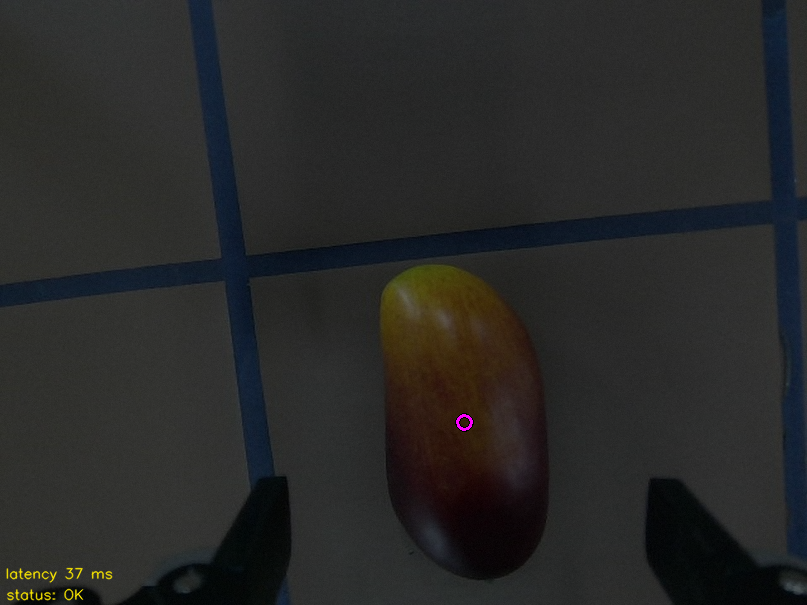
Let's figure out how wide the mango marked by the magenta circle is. 58 millimetres
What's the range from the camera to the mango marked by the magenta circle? 204 millimetres
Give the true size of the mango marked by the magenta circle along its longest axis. 113 millimetres
